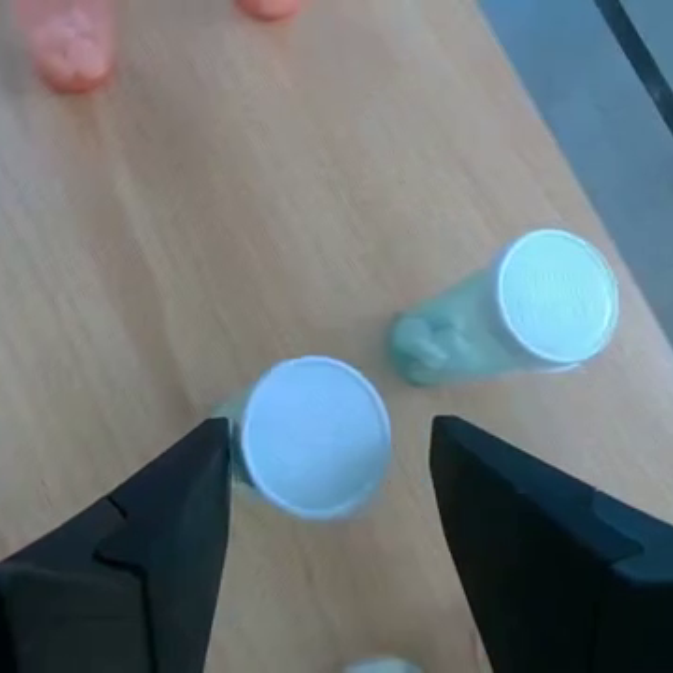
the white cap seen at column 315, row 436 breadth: 1.0 inches
